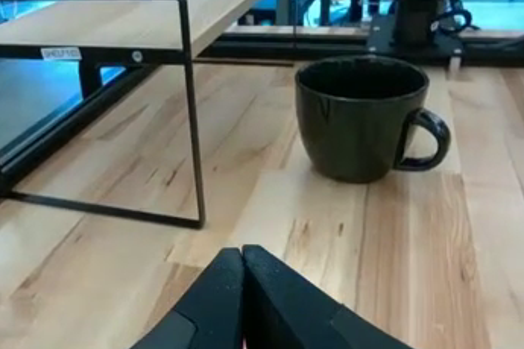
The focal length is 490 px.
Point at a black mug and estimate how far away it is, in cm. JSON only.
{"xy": [356, 125], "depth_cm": 39.4}
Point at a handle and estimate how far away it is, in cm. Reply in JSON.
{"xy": [422, 119], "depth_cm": 39.7}
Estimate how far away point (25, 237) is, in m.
0.410
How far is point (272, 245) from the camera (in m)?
0.377
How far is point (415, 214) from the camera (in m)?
0.394
